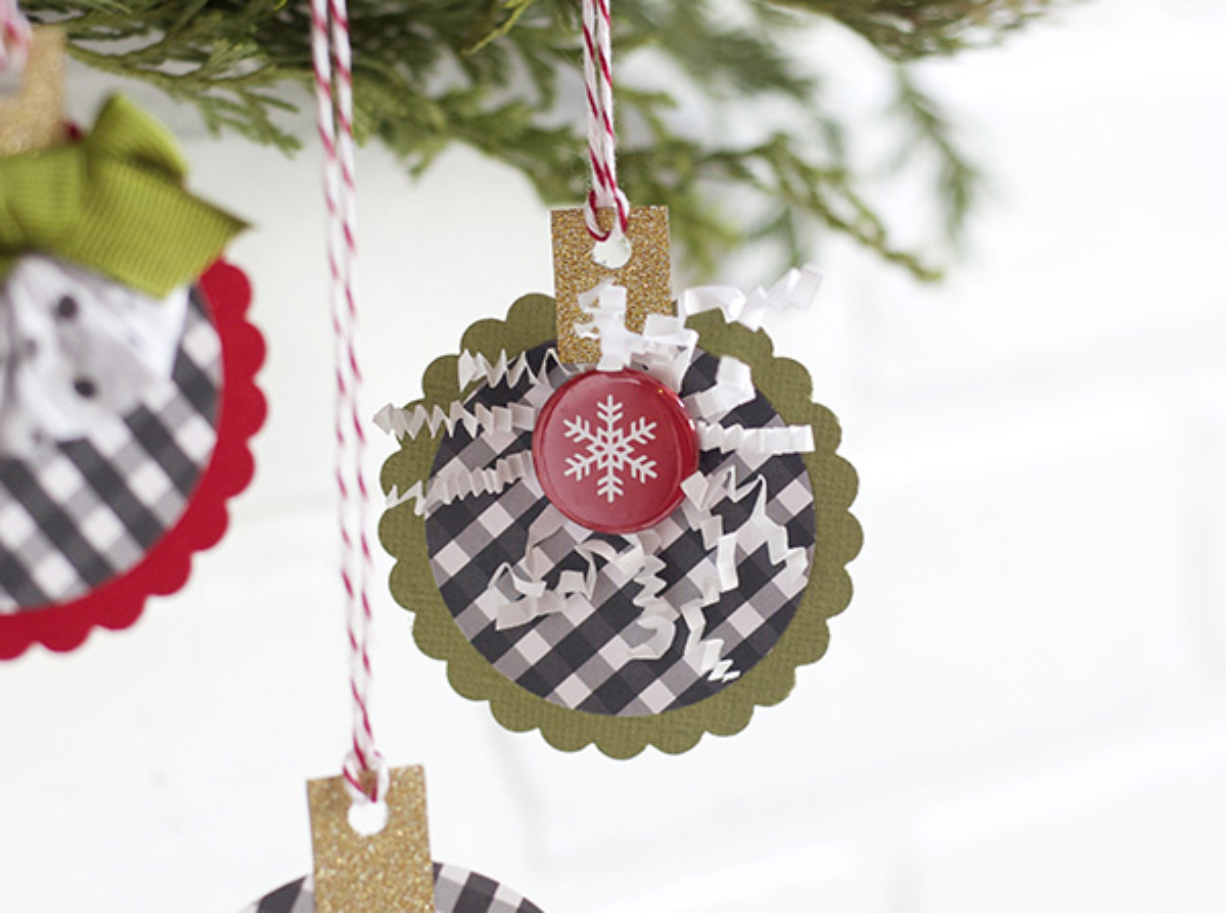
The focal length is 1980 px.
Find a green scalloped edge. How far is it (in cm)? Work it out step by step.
Location: (667, 724)
Endpoints: (393, 568), (859, 540)
Apparent size = sqrt((859 - 393)^2 + (568 - 540)^2) = 467 px
Actual size: about 7.4 cm
Distance from the camera = focal length * actual size / apparent size = 1980 * 7.4 / 467 = 31.4 cm
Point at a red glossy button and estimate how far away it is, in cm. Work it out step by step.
Location: (614, 450)
Endpoints: (538, 421), (687, 476)
Apparent size = sqrt((687 - 538)^2 + (476 - 421)^2) = 159 px
Actual size: about 2.5 cm
Distance from the camera = focal length * actual size / apparent size = 1980 * 2.5 / 159 = 31.1 cm
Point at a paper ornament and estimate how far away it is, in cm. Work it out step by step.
Location: (622, 519)
Endpoints: (393, 577), (842, 462)
Apparent size = sqrt((842 - 393)^2 + (577 - 462)^2) = 463 px
Actual size: about 7.3 cm
Distance from the camera = focal length * actual size / apparent size = 1980 * 7.3 / 463 = 31.2 cm
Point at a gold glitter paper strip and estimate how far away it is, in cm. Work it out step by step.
Location: (589, 274)
Endpoints: (558, 354), (658, 207)
Apparent size = sqrt((658 - 558)^2 + (354 - 207)^2) = 178 px
Actual size: about 2.7 cm
Distance from the camera = focal length * actual size / apparent size = 1980 * 2.7 / 178 = 30.0 cm
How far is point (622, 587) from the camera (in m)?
0.313
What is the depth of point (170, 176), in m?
0.258
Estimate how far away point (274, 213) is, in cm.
40.0
